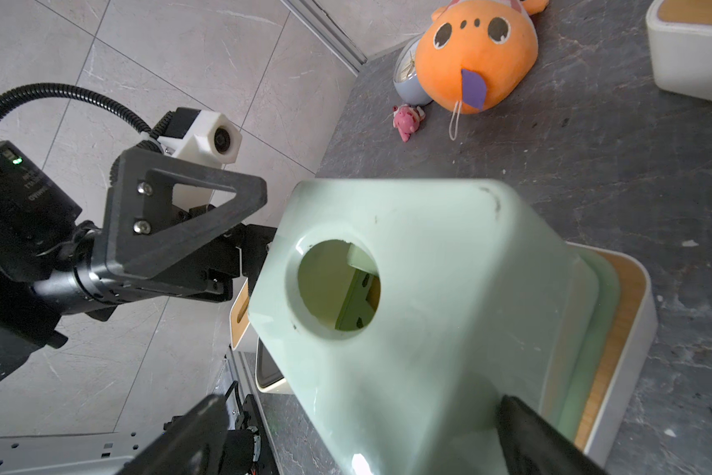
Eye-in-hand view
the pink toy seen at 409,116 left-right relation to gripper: right
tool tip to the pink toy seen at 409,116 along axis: 15.5 inches
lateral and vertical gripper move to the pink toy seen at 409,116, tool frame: right 2.4 inches / up 2.7 inches
